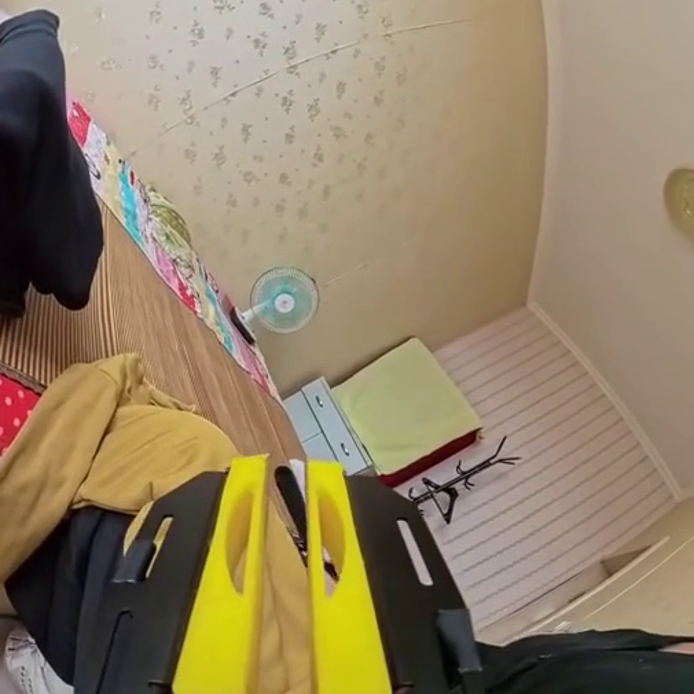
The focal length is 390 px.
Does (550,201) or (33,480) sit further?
(550,201)

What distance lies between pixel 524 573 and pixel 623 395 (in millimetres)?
1832

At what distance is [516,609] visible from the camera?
2318 mm

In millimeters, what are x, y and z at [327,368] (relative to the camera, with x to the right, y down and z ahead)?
(-162, 181, 3296)

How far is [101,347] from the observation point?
546mm

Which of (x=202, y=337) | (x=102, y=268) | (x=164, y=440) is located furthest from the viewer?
(x=202, y=337)

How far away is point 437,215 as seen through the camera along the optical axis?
107.19 inches

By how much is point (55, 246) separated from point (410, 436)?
9.425 ft

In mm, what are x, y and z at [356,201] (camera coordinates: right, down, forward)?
(73, -902, 2387)

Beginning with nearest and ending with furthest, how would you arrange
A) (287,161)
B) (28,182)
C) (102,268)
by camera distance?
(28,182) < (102,268) < (287,161)

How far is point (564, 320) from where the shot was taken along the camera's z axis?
3558mm

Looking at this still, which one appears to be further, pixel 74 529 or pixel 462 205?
pixel 462 205

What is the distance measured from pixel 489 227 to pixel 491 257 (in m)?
0.324

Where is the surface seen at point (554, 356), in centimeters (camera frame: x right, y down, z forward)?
(199.2, -1.2, 353.9)

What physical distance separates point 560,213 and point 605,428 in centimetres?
183.4

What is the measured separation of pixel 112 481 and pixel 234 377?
1.089m

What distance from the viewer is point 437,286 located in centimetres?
322.3

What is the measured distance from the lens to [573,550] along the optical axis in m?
2.490

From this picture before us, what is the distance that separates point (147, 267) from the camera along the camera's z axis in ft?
3.589

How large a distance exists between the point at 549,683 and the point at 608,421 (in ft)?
11.710

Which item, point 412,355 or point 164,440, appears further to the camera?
point 412,355

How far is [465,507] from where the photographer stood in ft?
9.334

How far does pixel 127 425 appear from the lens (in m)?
0.393
